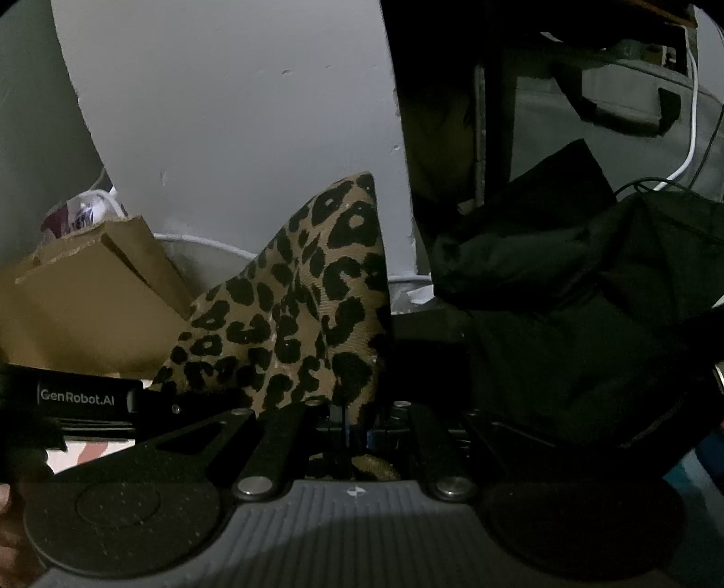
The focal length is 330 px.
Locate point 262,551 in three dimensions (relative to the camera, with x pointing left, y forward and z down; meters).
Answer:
(0.015, 0.038, 0.038)

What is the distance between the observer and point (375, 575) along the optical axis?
0.035 metres

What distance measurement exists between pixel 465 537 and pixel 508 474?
1.9 cm

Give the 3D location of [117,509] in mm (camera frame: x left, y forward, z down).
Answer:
(43, 39, 37)

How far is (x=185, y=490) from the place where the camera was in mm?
49

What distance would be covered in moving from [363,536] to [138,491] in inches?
1.66

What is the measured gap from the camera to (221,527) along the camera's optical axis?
42mm

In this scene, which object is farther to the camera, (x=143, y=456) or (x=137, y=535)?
(x=143, y=456)

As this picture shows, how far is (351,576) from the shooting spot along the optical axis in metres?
0.035

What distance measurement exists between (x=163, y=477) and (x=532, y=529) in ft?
0.221

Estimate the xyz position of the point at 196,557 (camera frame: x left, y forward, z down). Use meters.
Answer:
(0.024, 0.034, 0.038)

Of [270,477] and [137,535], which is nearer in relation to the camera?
[137,535]

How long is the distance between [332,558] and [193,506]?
0.026m

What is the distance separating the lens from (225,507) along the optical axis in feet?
0.155

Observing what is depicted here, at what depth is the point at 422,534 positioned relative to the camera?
43 millimetres

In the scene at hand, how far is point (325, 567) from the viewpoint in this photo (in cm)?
3.6

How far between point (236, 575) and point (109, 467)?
4.0 centimetres

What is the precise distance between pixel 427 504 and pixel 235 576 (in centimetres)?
3.4

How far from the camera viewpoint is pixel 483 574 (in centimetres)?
3.3

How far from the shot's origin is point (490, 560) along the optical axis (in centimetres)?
3.6
